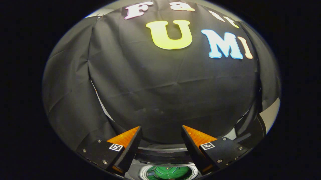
please estimate depth for the black cloth wall near (160, 82)

53.6 cm

How far do you reckon the point at (104, 137) is from the black cloth wall near (160, 82)?

64.3 cm

What's the range from the camera to the point at (116, 104)?

50.7 cm

What is the depth value of the point at (163, 90)?

55.4 cm

What's the distance to the point at (104, 137) from the camera position?

41.4 cm

quick check: the point at (121, 78) or the point at (158, 117) closer to cam?

the point at (121, 78)

How far from the camera would you say the point at (191, 95) is?

57.7 cm

